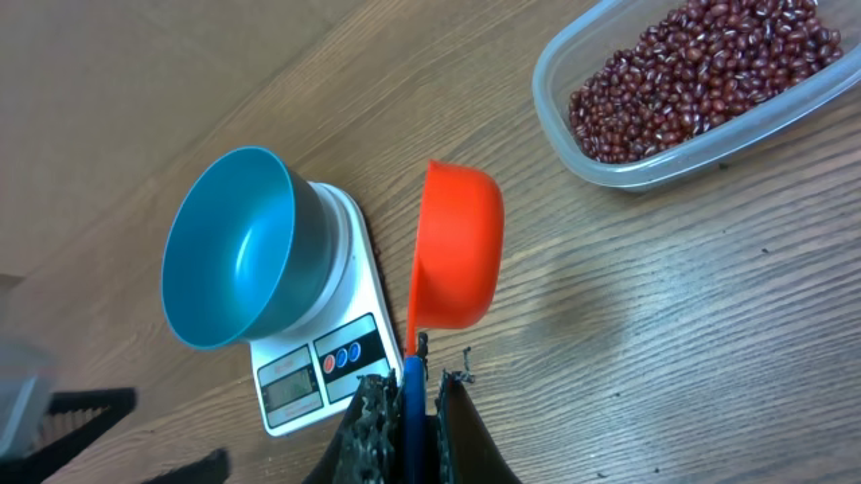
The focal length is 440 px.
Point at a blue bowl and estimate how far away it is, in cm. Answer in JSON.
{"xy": [246, 262], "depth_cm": 42.6}
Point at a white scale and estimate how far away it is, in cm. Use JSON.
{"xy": [337, 347], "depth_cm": 36.6}
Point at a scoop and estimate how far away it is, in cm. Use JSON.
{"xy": [462, 214], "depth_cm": 12.5}
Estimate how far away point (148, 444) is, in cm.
49.5
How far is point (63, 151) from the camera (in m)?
0.60
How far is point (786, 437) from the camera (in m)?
0.22
